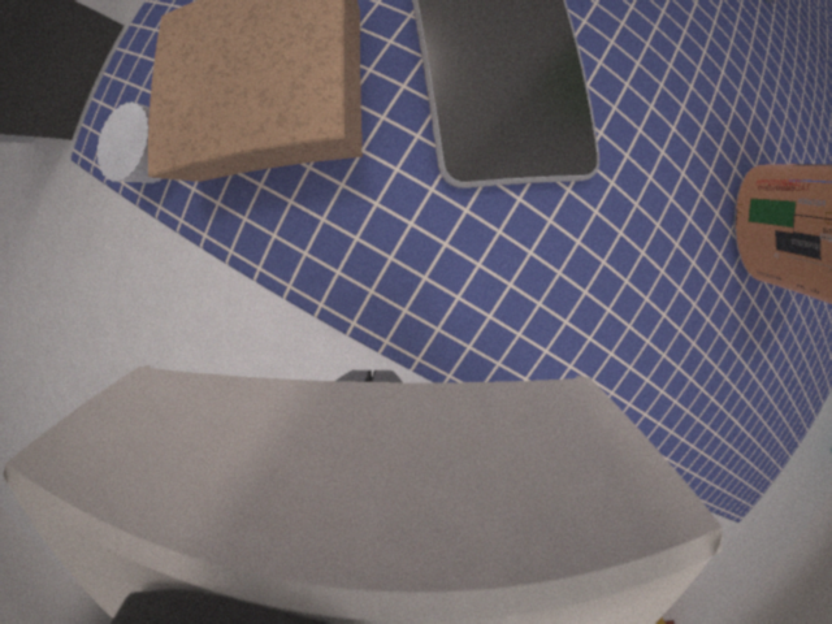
[request] Which way is the phone near (506, 91) from the hand, and how far along each of the hand's axes? No need to be exact.
[reply] That's 2 in right, 4 in up and 1 in forward.
[request] how much do we shift the wrist sideways to center the fingers on the cap near (125, 144)
No need to be exact.
[reply] Around 5 in left.
[request] Do I correct left or right to get aligned with the box near (254, 87)?
[reply] For the box near (254, 87), it's left.
[request] Left/right offset of the can near (785, 229) with respect to the end effector? No need to be exact.
[reply] 8 in right, approximately.
[request] Which way is the spot at (502, 144) from the hand, and how far along each of the hand's axes? No need to be exact.
[reply] Shift 2 in right, 4 in up and 1 in forward.
[request] Measure how far the spot at (663, 408) is from the gripper's fingertips. No need to be exact.
[reply] Around 7 in, I'd say.
